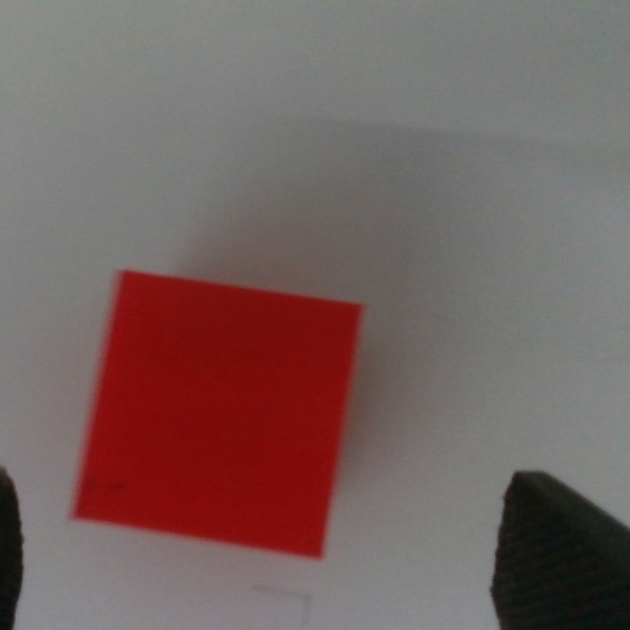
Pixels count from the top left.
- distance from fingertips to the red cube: 44 mm
